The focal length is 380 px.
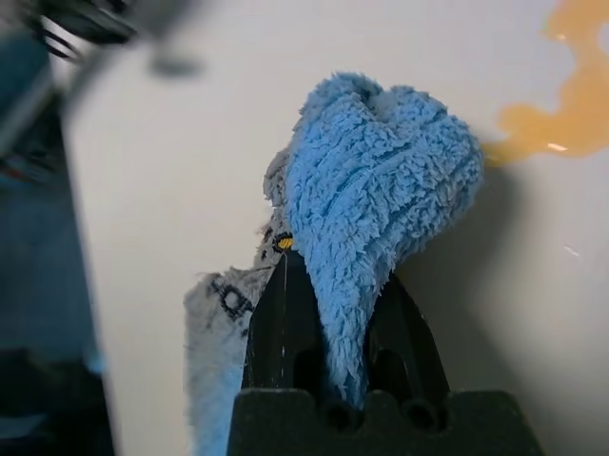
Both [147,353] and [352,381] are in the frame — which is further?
[147,353]

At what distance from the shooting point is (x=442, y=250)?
14.0 cm

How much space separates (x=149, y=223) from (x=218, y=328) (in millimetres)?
164

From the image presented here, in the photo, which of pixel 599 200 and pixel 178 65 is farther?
pixel 178 65

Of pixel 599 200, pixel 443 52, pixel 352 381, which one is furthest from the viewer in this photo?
pixel 443 52

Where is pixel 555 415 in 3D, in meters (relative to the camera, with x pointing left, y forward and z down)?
(-0.072, 0.104, 0.053)

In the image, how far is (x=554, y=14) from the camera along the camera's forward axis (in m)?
0.14

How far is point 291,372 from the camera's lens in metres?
0.07

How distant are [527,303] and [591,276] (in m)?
0.02

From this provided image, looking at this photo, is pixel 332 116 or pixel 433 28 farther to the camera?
pixel 433 28

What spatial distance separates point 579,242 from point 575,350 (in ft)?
0.11

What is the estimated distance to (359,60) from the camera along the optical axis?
0.20 metres

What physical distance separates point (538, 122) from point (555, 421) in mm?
98

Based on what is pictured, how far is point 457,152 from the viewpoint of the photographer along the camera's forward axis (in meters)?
0.10

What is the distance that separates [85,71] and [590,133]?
439 millimetres

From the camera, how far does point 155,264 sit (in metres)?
0.23

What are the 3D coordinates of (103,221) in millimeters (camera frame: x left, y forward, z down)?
(151, 286, -4)

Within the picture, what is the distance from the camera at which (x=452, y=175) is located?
0.320 ft

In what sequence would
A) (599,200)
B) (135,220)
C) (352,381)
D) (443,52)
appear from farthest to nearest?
(135,220), (443,52), (599,200), (352,381)

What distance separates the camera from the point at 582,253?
11.2cm

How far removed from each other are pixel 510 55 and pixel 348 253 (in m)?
0.12

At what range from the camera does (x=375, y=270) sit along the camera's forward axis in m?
0.09

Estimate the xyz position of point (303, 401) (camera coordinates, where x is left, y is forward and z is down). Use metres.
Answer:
(-0.001, 0.063, 0.029)
